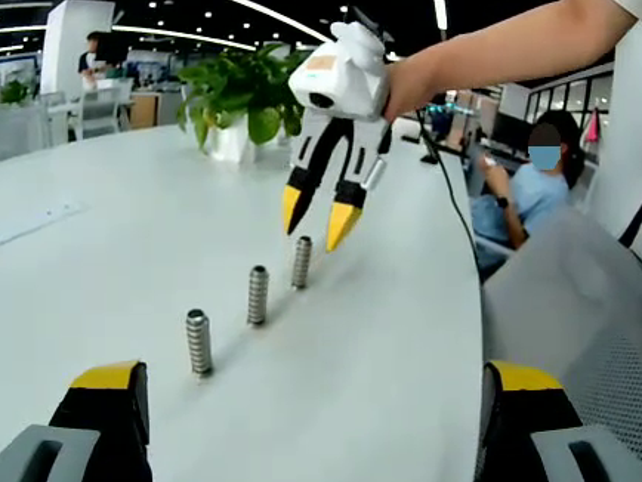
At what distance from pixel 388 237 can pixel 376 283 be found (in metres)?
0.14

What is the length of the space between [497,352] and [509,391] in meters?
0.27

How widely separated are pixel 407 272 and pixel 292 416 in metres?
0.26

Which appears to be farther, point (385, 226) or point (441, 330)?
point (385, 226)

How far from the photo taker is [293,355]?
244 millimetres

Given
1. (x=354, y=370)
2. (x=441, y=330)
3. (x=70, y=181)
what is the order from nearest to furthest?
(x=354, y=370) → (x=441, y=330) → (x=70, y=181)

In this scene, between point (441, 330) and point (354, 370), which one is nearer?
point (354, 370)

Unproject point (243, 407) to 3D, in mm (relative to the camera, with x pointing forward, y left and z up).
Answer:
(191, 53, -116)

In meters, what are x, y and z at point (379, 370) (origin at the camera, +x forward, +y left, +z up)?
(0.243, -0.050, -0.108)

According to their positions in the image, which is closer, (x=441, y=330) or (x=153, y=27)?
(x=441, y=330)

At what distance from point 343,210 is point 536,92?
6.64 metres

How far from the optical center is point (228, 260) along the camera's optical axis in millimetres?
351

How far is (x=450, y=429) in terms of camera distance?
19.3 centimetres

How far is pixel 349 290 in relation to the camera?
340mm

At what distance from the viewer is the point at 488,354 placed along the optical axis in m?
0.30

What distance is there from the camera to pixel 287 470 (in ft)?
0.50

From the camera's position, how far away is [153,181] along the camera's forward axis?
545 millimetres

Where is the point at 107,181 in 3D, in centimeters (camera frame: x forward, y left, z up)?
(51.1, 42.6, 11.9)

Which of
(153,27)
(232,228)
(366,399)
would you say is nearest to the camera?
(366,399)

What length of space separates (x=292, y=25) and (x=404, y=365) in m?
6.81

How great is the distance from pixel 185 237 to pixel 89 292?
154mm

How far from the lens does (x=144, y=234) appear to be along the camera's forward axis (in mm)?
365

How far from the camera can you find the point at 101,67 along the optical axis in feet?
9.15
